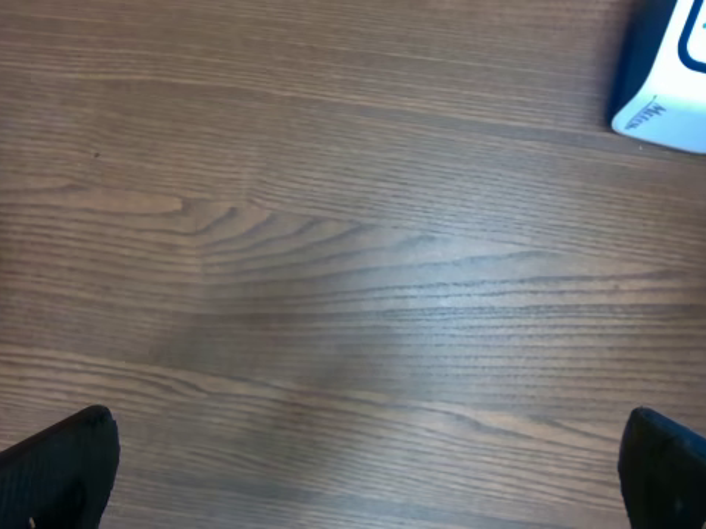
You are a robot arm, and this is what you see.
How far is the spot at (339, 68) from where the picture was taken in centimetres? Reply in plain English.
It's roughly 36.5 centimeters from the lens.
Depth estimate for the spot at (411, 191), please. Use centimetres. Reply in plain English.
I'd estimate 35.5 centimeters.
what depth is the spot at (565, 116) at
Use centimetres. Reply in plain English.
It's 35.9 centimeters away.
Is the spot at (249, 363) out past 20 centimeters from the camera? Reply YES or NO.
YES
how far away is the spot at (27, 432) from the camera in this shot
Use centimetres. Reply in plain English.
It's about 34.2 centimeters away.
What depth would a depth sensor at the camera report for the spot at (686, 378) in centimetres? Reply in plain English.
The camera is 34.0 centimeters from the spot at (686, 378).
